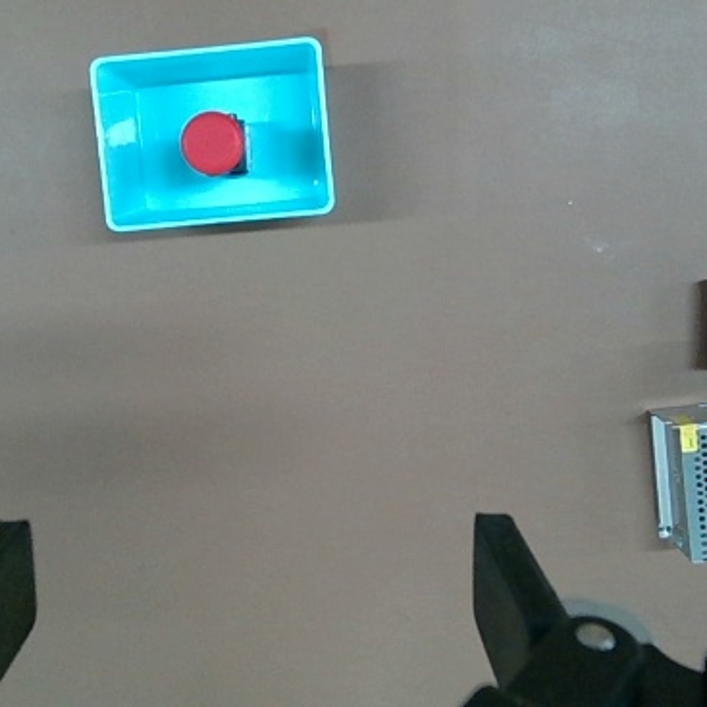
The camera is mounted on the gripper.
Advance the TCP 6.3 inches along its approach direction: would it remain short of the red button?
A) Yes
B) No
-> A
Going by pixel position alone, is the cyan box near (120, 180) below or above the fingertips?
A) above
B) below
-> A
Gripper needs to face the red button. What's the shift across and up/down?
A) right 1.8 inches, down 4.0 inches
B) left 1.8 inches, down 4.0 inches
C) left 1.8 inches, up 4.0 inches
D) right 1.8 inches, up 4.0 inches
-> C
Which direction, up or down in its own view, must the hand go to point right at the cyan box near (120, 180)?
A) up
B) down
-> A
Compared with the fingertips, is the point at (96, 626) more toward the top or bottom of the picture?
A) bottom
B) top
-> A
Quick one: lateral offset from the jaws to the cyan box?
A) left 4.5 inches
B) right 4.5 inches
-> A
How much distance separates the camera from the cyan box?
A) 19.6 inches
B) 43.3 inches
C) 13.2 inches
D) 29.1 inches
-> A
